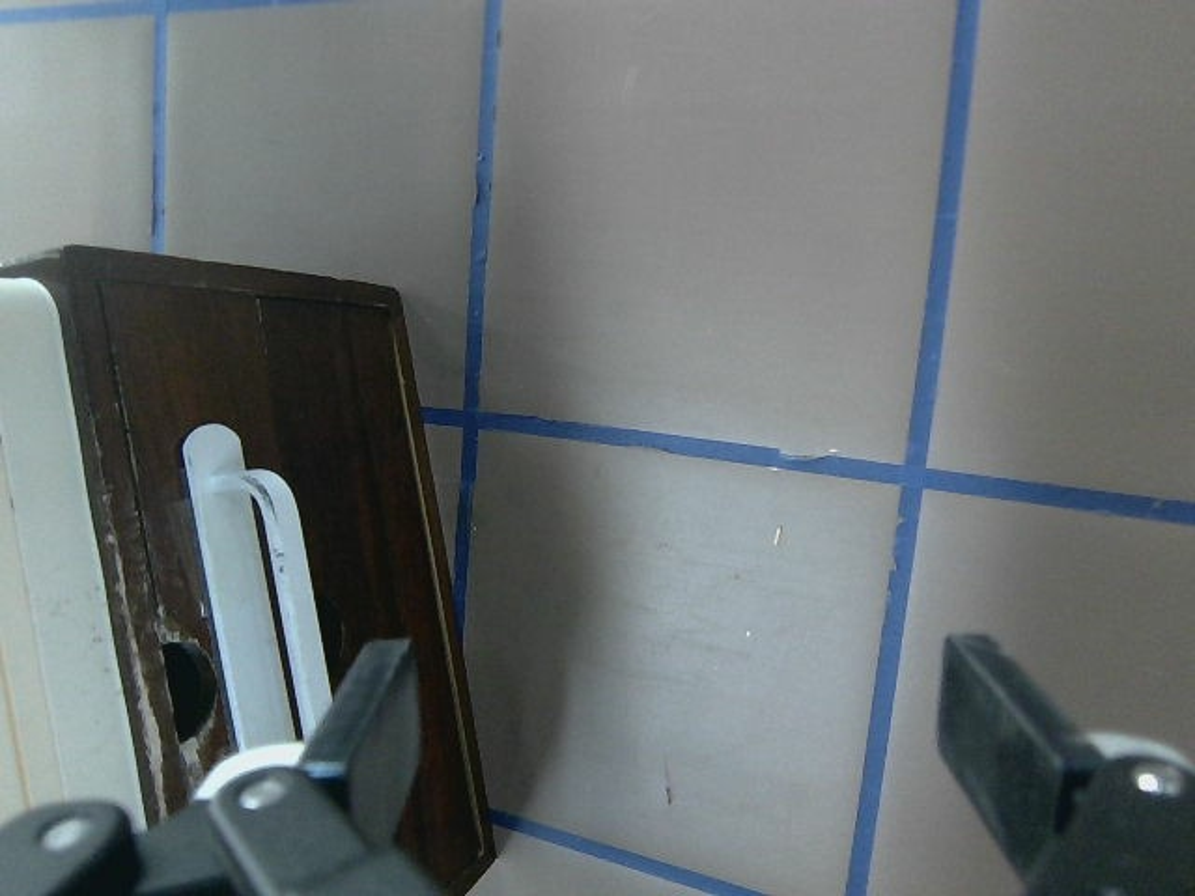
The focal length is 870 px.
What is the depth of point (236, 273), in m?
0.380
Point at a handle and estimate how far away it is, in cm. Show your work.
Pixel: (221, 484)
Endpoints: (209, 589), (308, 571)
Size in pixels = sqrt((308 - 209)**2 + (589 - 571)**2) = 101 px
Actual size ~ 3.8 cm
Distance = focal length * actual size / size in pixels = 870 * 3.8 / 101 = 32.7 cm
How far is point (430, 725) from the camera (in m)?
0.464
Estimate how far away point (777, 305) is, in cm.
41.8
